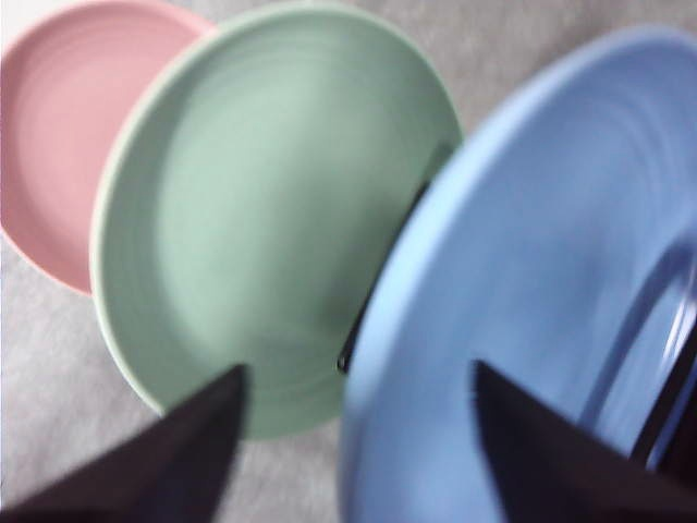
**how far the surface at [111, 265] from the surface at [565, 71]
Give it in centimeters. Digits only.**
15.8

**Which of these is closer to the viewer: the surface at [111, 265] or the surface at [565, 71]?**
surface at [565, 71]

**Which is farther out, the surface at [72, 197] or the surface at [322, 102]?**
surface at [72, 197]

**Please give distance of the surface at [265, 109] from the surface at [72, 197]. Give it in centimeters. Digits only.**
20.2

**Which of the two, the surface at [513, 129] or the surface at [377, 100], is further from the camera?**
surface at [377, 100]

